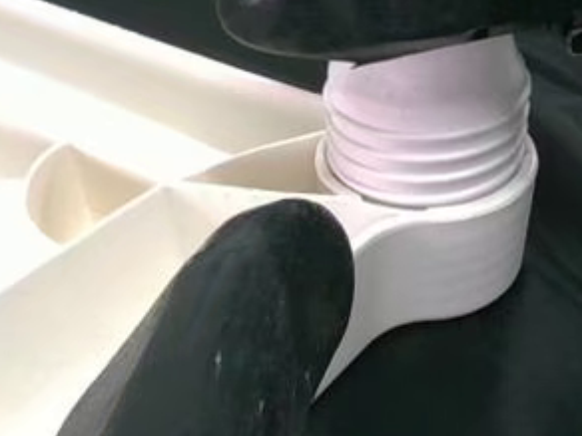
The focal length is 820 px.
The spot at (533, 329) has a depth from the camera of 20.3 cm.
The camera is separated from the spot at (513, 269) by 20.6 cm.
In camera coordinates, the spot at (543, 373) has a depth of 19.3 cm.
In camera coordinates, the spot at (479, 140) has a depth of 17.7 cm.
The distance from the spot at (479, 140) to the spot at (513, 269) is 4.6 cm.
